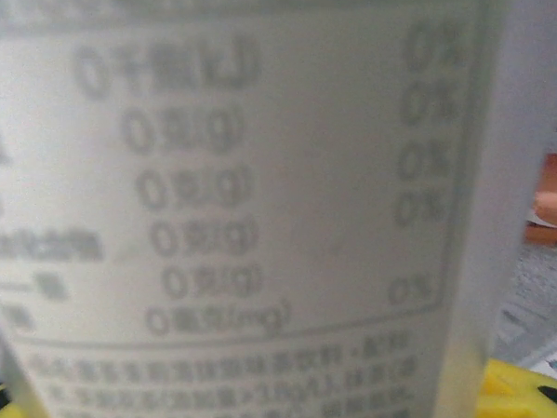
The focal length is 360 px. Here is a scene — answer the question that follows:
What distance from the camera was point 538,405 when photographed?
5.6 centimetres

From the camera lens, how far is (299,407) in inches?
1.97

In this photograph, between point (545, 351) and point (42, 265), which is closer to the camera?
point (42, 265)

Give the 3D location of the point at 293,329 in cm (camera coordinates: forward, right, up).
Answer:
(4.6, 0.2, -1.5)

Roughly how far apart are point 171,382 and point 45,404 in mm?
21

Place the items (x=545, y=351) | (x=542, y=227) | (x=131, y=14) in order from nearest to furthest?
(x=131, y=14) < (x=545, y=351) < (x=542, y=227)

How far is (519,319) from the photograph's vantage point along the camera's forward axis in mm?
250

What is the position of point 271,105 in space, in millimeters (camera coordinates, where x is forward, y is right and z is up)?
(39, -1, 11)

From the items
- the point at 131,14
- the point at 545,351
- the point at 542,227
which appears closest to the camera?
the point at 131,14

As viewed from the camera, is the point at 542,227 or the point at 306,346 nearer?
the point at 306,346

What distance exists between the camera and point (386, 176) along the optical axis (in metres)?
0.04

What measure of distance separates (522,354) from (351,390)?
0.26m

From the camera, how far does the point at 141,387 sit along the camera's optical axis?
48 mm

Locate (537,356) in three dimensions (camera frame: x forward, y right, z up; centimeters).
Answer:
(19.1, 13.8, -7.8)

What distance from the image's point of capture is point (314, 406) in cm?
5.0

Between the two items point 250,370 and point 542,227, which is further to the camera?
point 542,227

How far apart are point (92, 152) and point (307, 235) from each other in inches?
1.01

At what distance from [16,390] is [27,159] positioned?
0.122ft

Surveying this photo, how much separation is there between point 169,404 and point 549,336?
0.28m

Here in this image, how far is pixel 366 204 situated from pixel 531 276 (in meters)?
0.27

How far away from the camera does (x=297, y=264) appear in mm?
44

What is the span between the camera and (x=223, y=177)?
4.1cm

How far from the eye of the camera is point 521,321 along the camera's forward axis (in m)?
0.25
